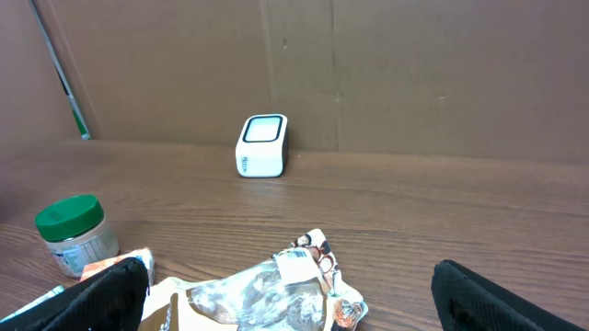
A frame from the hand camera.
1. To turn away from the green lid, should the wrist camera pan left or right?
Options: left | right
right
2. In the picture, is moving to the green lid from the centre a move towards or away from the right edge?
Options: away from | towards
away from
